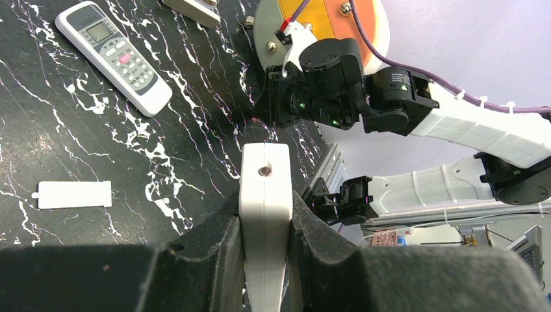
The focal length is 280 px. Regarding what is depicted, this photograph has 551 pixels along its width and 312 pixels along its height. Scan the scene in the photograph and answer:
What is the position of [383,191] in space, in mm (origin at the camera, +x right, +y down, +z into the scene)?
(217, 63, 540)

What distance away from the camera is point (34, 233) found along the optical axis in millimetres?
233

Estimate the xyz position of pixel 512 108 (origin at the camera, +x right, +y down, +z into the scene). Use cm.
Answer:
(32.7, -6.8, 37.5)

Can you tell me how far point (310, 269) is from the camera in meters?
0.068

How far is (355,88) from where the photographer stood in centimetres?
35.0

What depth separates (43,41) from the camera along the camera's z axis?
271 mm

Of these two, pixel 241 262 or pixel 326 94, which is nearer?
pixel 241 262

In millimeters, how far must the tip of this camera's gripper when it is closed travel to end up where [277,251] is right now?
37

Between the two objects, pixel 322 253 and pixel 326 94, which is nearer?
pixel 322 253

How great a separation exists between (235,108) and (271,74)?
10.8cm

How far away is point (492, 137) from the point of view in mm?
366

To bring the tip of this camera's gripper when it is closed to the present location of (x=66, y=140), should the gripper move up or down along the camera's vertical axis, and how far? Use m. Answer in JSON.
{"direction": "up", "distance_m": 0.036}

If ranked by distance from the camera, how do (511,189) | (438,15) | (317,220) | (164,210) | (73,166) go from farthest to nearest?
(438,15) → (511,189) → (164,210) → (73,166) → (317,220)

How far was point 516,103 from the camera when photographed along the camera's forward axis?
631 mm

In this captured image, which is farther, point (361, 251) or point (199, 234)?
point (199, 234)

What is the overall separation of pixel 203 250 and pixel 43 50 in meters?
0.312

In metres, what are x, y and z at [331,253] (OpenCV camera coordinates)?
(0.015, 0.024, 0.071)

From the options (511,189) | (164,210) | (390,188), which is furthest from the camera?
(390,188)

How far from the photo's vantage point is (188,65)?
0.431 meters

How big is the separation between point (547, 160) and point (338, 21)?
0.373m

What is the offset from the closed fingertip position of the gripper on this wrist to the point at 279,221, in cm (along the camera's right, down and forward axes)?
(0.6, 0.6, -4.2)

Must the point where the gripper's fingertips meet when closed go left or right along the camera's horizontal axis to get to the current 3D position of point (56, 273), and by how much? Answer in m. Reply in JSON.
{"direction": "left", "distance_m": 0.022}

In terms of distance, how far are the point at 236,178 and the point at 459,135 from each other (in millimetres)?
327

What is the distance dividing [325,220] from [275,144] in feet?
1.736

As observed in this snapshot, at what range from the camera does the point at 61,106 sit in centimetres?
27.2

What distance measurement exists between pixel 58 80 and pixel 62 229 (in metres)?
0.145

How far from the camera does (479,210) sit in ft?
2.467
